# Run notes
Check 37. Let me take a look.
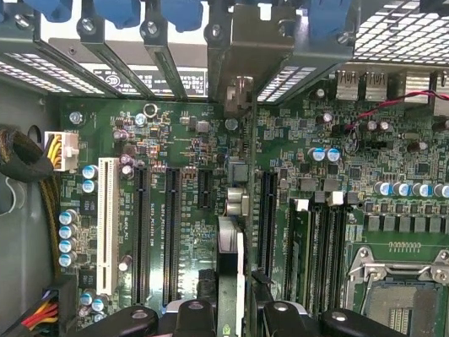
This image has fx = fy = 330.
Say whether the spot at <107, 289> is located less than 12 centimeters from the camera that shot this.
No.
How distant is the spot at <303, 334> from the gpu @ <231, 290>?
Close to 4.8 centimeters.
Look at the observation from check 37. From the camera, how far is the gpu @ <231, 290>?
I'd estimate 13.2 centimeters.
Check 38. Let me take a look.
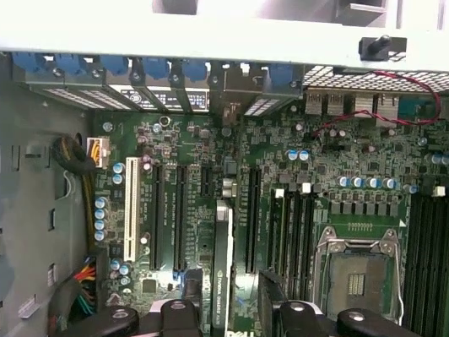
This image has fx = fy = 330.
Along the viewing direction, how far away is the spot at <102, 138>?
Roughly 27.9 centimeters.
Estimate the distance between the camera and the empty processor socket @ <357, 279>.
Estimated at 29.3 centimeters.
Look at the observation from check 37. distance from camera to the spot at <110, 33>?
The camera is 10.7 centimeters from the spot at <110, 33>.
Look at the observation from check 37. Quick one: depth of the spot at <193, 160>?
The spot at <193, 160> sits about 21.7 centimeters away.
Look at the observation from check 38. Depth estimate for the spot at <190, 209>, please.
Around 28.5 centimeters.
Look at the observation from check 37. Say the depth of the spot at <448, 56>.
Estimated at 16.7 centimeters.
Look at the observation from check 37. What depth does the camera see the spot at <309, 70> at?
Roughly 12.6 centimeters.
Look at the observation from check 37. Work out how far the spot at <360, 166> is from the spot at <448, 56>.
roughly 8.0 centimeters
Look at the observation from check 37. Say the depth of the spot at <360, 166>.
It's about 22.2 centimeters away.
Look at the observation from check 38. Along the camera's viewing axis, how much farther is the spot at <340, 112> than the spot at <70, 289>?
The spot at <340, 112> is 4.6 centimeters farther back.
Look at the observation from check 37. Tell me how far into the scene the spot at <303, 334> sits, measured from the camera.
It's about 8.8 centimeters away.
